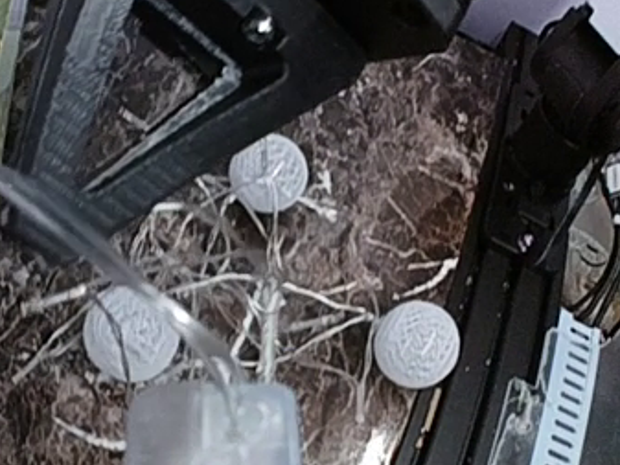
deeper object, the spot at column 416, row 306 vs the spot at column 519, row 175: the spot at column 519, row 175
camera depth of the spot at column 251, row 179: 15.4 inches
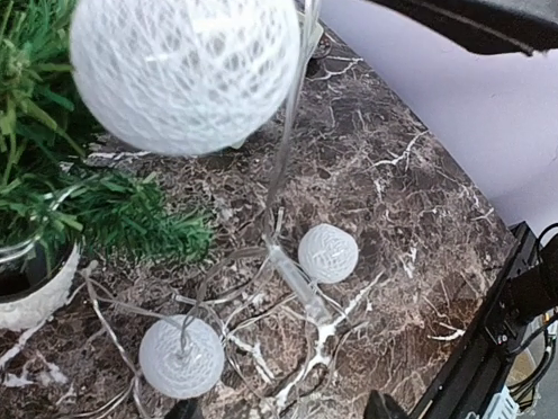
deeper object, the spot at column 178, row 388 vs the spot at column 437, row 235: the spot at column 437, row 235
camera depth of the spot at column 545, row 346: 16.3 inches
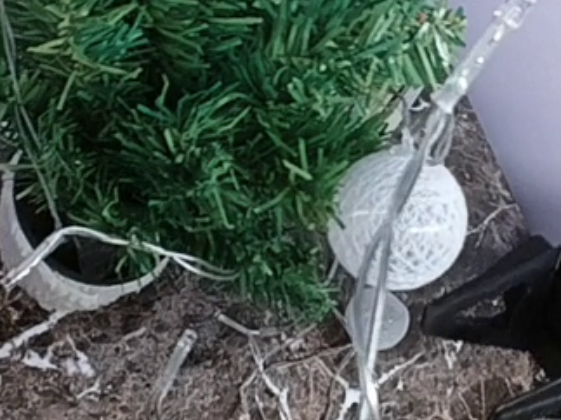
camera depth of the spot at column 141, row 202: 7.7 inches
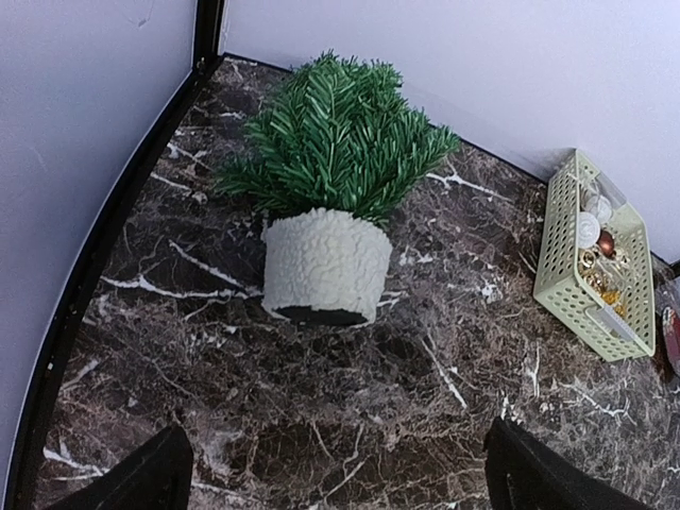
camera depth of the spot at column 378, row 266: 10.6 inches
